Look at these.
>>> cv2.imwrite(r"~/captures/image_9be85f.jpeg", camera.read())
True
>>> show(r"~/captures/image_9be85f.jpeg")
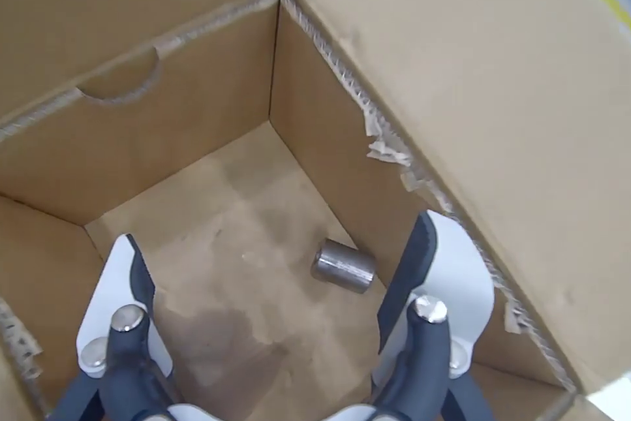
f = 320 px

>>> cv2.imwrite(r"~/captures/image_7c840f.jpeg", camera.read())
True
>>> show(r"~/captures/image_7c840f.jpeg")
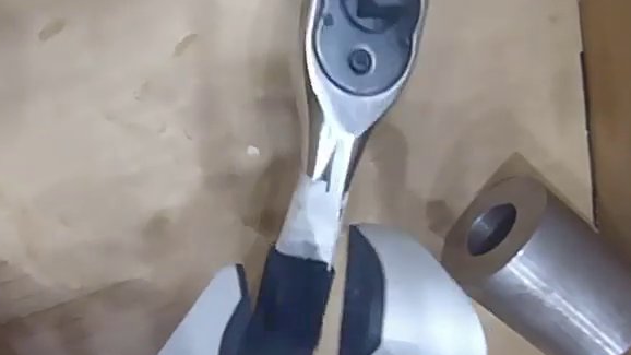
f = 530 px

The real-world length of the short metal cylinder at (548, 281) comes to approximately 0.065 m.
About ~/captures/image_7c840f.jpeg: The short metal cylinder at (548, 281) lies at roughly 0.149 m from the camera.
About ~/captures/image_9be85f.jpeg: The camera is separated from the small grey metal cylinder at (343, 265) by 0.285 m.
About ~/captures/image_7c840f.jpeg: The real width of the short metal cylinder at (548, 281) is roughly 0.041 m.
